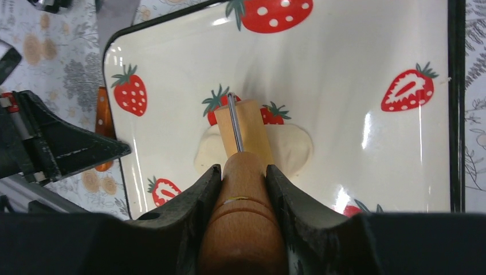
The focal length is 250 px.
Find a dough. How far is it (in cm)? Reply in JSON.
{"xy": [290, 141], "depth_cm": 24.3}
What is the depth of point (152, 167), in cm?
31.9
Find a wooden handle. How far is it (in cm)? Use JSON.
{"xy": [242, 244], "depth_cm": 7.6}
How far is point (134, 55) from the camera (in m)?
0.300
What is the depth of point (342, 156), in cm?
22.7
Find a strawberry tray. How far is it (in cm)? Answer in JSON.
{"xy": [345, 63], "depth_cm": 21.3}
